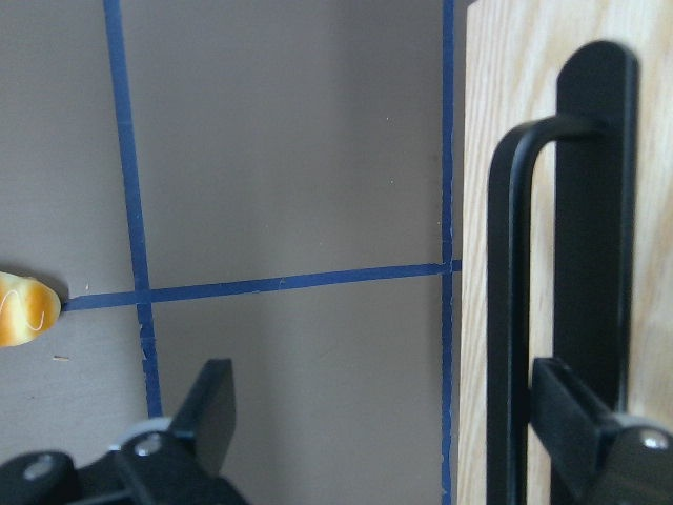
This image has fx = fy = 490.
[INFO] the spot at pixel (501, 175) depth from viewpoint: 14 cm.
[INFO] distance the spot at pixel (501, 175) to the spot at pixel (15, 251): 32 cm.
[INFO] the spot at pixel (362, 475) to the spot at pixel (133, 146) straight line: 32 cm.
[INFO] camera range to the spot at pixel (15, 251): 33 cm.
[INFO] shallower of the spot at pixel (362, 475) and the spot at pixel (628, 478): The spot at pixel (628, 478).
